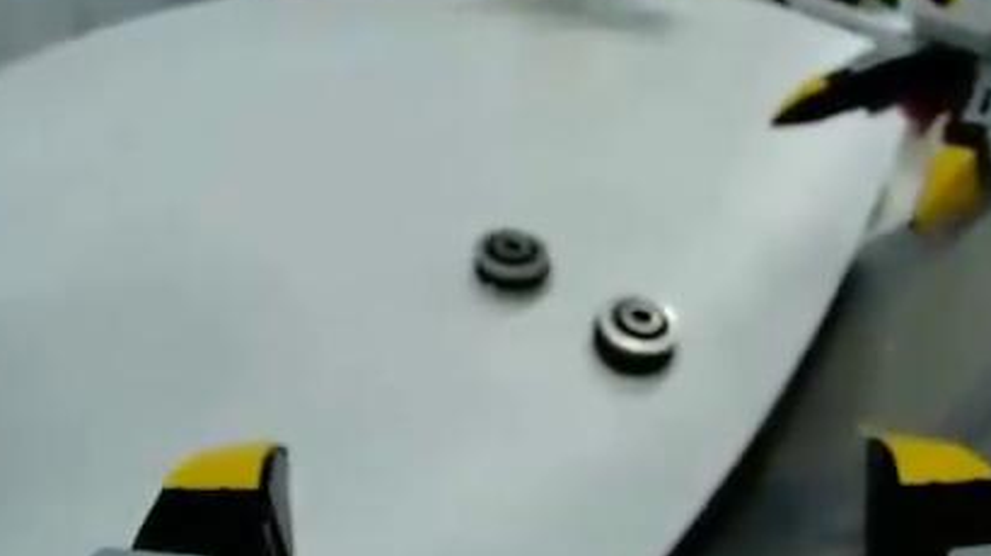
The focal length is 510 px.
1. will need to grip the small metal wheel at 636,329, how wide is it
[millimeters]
41mm
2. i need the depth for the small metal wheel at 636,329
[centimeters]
24.7cm
